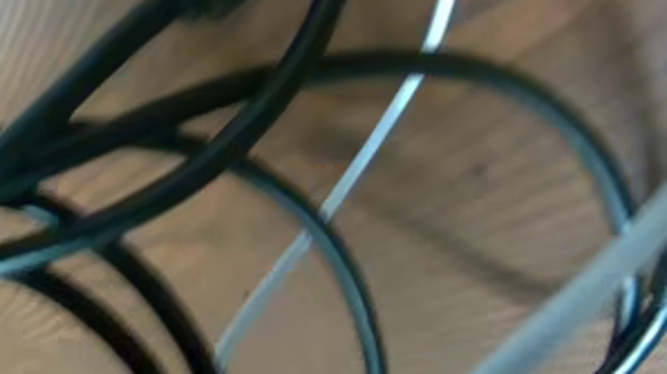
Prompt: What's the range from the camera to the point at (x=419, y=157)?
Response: The camera is 7.1 in from the point at (x=419, y=157).

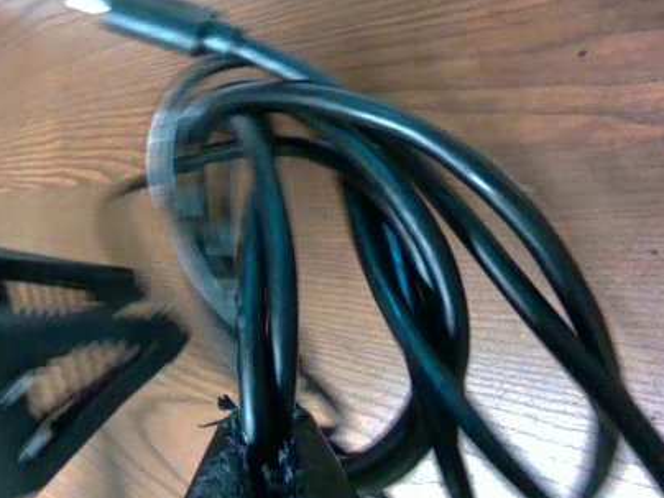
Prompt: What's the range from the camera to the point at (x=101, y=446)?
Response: The camera is 18.5 in from the point at (x=101, y=446).

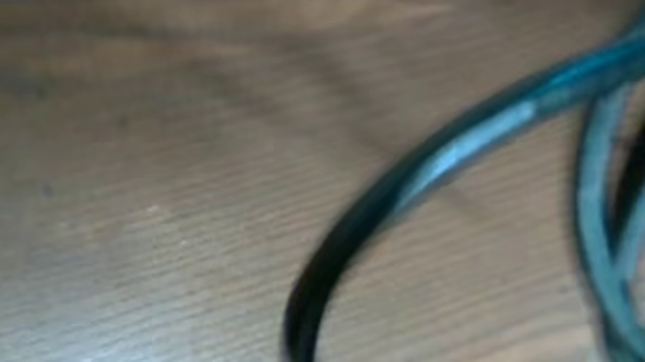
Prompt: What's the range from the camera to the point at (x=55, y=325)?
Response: The camera is 8.4 in from the point at (x=55, y=325).

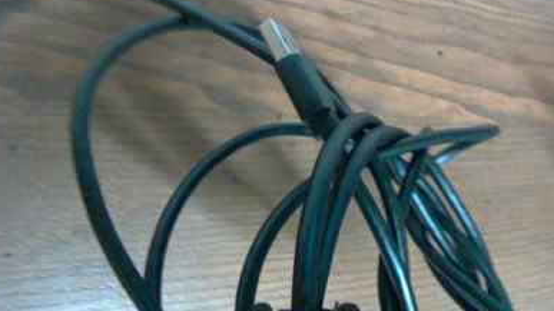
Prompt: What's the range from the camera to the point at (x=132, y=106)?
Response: The camera is 8.6 in from the point at (x=132, y=106).

